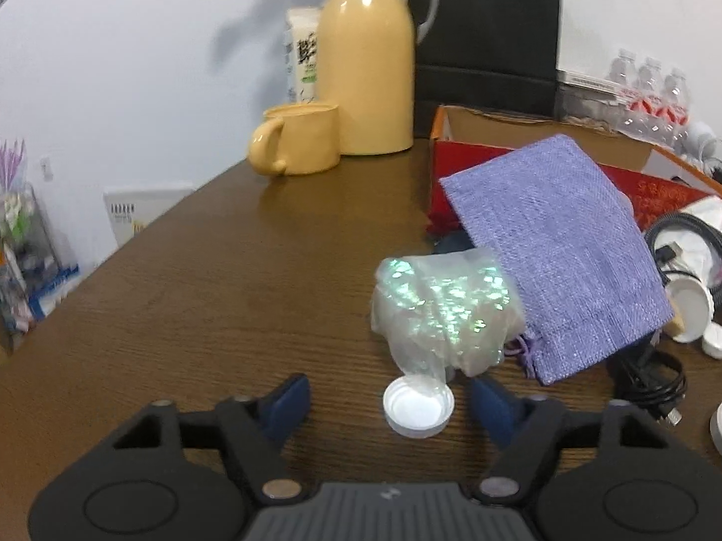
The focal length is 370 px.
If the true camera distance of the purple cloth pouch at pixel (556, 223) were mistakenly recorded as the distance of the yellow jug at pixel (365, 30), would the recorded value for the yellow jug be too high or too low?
Too low.
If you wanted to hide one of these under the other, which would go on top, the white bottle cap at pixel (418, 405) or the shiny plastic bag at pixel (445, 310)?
The shiny plastic bag.
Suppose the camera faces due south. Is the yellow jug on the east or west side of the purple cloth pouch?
East.
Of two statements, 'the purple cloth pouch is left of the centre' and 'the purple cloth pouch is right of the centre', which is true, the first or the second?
The second.
